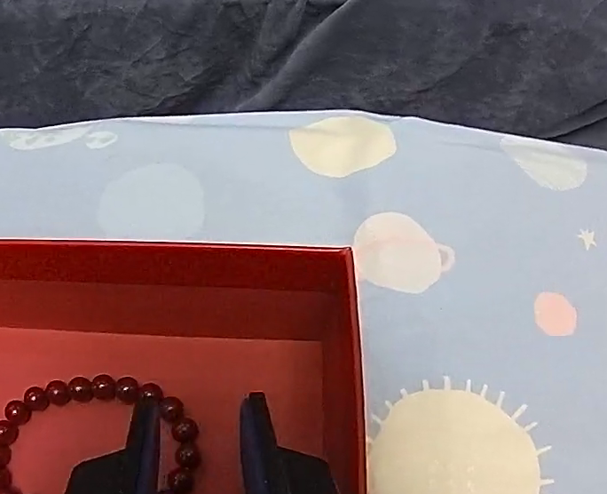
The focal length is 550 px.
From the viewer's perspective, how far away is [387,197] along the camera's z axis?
21.9 cm

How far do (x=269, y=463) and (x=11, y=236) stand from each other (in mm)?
153

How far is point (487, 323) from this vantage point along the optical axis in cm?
19.0

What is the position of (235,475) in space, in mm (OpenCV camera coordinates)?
(-18, 66, 150)

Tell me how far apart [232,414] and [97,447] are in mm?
43

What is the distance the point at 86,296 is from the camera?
0.155 m

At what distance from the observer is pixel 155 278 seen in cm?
14.9

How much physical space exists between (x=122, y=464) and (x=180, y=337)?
0.273ft

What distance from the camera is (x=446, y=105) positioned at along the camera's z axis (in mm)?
695

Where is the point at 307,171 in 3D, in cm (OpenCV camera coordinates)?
(0.2, -3.1, 22.5)

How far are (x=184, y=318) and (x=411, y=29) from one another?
0.551m

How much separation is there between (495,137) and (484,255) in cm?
7.4

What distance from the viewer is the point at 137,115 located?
68.9 centimetres

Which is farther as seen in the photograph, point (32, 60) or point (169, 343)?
point (32, 60)

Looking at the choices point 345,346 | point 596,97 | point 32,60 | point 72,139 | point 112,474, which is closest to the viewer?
point 112,474

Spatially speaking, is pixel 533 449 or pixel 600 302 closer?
pixel 533 449

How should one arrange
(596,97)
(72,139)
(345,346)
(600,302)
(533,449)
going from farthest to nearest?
(596,97)
(72,139)
(600,302)
(533,449)
(345,346)

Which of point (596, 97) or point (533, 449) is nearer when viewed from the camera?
point (533, 449)

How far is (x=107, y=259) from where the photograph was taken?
142mm

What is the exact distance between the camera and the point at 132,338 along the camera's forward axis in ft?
0.561

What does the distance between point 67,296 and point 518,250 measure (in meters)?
0.169

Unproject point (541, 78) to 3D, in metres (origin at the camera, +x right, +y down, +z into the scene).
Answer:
(0.318, -0.218, 0.650)

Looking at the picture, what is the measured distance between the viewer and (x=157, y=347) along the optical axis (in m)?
0.170
